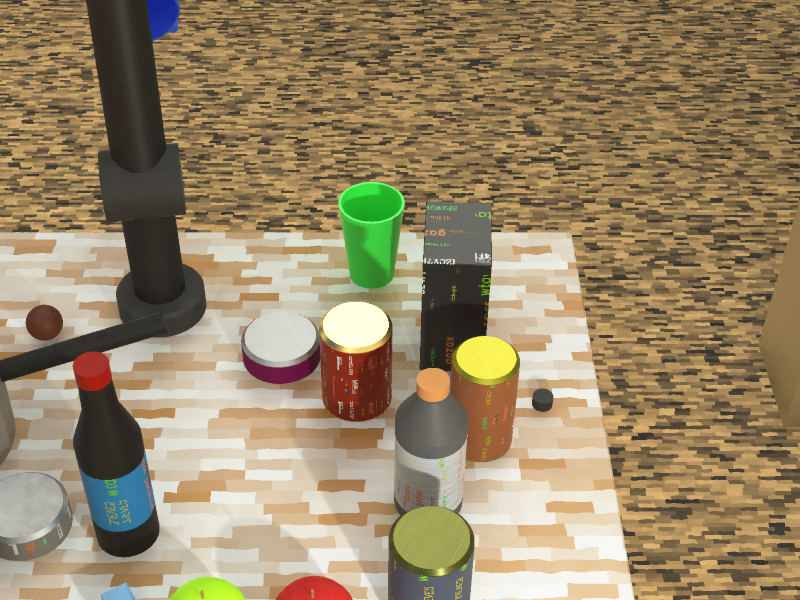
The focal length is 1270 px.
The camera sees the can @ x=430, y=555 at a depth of 107 centimeters.
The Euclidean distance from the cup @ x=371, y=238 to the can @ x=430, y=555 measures 45 centimeters.
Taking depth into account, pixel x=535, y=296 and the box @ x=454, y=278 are 21 centimeters apart.
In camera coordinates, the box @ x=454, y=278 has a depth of 129 centimeters.
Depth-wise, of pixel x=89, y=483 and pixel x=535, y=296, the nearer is pixel x=89, y=483.
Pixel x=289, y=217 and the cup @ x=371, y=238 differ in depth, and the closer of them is the cup @ x=371, y=238.
